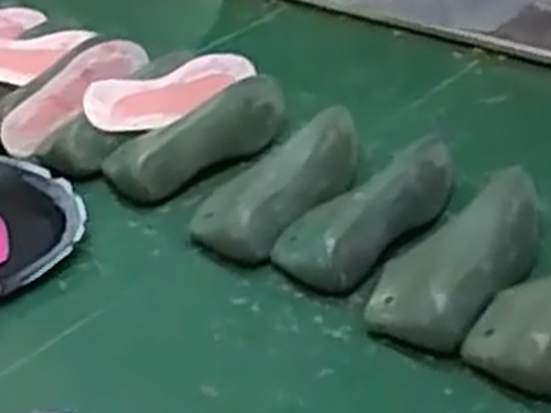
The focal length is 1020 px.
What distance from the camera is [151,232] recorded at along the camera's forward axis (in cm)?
100.1

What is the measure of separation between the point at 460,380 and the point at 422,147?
0.259 m

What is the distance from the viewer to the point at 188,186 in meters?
1.065

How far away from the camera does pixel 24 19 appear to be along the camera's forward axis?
1.350 m

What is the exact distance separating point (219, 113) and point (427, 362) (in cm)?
36.7

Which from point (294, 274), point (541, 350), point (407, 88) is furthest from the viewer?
point (407, 88)

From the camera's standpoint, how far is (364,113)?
47.14 inches

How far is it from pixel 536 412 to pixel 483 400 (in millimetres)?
39

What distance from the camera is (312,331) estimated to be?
34.56 inches

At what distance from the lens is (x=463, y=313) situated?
832mm

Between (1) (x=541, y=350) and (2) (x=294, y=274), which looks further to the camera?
(2) (x=294, y=274)

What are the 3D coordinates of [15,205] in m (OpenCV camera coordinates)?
(-0.256, -0.001, 0.991)

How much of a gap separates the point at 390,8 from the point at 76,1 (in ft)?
1.596

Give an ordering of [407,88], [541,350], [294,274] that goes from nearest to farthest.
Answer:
[541,350] → [294,274] → [407,88]

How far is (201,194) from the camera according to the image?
3.467 ft

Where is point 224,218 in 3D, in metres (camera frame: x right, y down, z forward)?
(-0.048, 0.011, 0.939)

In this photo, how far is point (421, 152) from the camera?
0.989 meters

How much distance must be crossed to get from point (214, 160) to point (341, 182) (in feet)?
0.464

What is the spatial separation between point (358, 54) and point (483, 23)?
0.173m

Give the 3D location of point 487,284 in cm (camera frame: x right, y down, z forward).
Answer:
(17.3, 6.4, 85.6)

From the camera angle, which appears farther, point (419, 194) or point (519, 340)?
point (419, 194)

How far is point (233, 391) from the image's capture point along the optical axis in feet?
2.650

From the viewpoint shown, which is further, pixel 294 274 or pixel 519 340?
pixel 294 274
